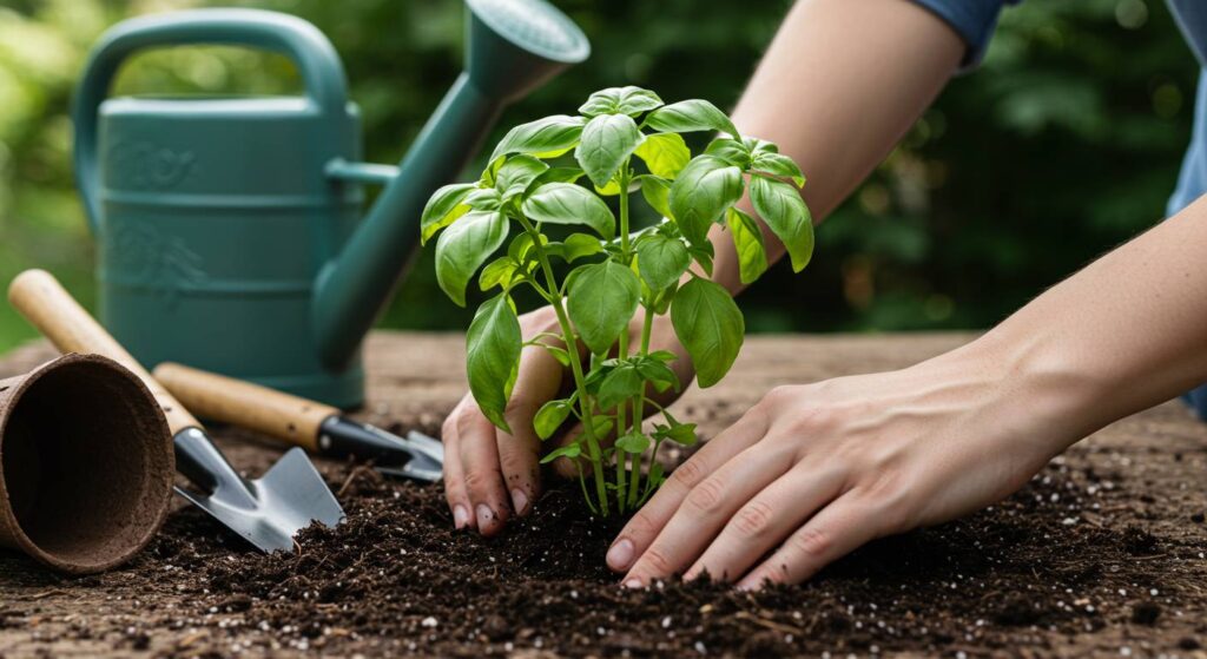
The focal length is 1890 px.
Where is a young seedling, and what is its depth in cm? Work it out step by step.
Pixel: (613, 264)
Endpoints: (545, 460), (671, 105)
Span in the image = √((671 - 545)² + (460 - 105)²) = 377 px
Physical span ≈ 17.2 cm
Depth = focal length × physical span / span in the image = 1890 × 17.2 / 377 = 86.2 cm
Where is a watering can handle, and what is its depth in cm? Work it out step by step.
Pixel: (211, 33)
Endpoints: (73, 105), (320, 33)
Span in the image = √((320 - 73)² + (105 - 33)²) = 257 px
Physical span ≈ 17.3 cm
Depth = focal length × physical span / span in the image = 1890 × 17.3 / 257 = 127.2 cm
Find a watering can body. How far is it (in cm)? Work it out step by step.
Pixel: (224, 236)
Endpoints: (184, 100), (275, 388)
Span in the image = √((275 - 184)² + (388 - 100)²) = 302 px
Physical span ≈ 20.0 cm
Depth = focal length × physical span / span in the image = 1890 × 20.0 / 302 = 125.2 cm
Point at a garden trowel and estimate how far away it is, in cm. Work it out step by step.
Pixel: (190, 440)
Endpoints: (13, 281), (301, 528)
Span in the image = √((301 - 13)² + (528 - 281)²) = 379 px
Physical span ≈ 20.7 cm
Depth = focal length × physical span / span in the image = 1890 × 20.7 / 379 = 103.2 cm
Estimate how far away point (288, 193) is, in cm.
124.8
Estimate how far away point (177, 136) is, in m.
1.241
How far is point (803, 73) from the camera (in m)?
1.086
